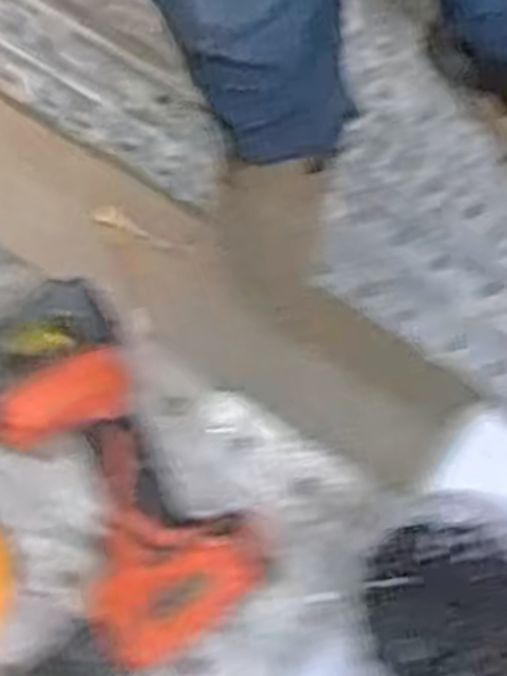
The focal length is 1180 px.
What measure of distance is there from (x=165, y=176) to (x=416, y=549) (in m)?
0.649

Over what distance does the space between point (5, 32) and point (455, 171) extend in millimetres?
536

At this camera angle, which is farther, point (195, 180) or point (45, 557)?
point (195, 180)

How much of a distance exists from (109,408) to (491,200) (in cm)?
63.5

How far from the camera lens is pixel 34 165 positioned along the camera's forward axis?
2739 mm

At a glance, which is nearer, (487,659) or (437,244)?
(487,659)

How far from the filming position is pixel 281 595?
776 millimetres

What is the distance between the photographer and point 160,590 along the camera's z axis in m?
0.750

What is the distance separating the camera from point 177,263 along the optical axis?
2671 millimetres

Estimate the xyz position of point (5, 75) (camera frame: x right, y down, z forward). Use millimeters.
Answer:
(-282, -299, 1336)

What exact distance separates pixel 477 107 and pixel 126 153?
39.3cm

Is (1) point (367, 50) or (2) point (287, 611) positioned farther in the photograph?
(1) point (367, 50)

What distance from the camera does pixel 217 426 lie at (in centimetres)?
81.3

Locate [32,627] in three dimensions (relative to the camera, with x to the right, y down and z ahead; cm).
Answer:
(-14.6, 19.1, 79.7)

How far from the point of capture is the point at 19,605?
2.616 feet

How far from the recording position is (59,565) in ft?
2.662

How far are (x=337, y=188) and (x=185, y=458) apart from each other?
21.10 inches

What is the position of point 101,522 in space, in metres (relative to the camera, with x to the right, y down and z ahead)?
(-0.100, 0.120, 0.783)

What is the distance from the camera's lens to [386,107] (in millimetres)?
1306

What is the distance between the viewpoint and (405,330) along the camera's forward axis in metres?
1.266

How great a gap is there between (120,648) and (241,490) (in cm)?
12.8
